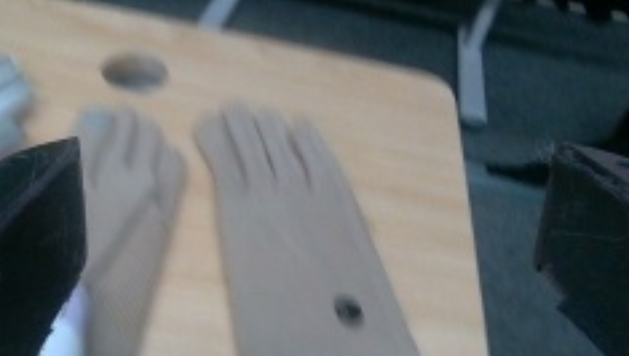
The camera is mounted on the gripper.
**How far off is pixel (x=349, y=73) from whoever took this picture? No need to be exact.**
The camera is 19 inches from pixel (x=349, y=73).

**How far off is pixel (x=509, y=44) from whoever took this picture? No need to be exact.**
The camera is 73 inches from pixel (x=509, y=44).

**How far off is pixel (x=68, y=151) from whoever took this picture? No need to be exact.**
The camera is 3 inches from pixel (x=68, y=151).

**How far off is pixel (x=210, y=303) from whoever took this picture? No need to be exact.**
The camera is 12 inches from pixel (x=210, y=303).

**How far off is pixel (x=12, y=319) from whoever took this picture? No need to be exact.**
The camera is 3 inches from pixel (x=12, y=319).

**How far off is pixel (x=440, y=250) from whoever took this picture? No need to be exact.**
The camera is 14 inches from pixel (x=440, y=250).

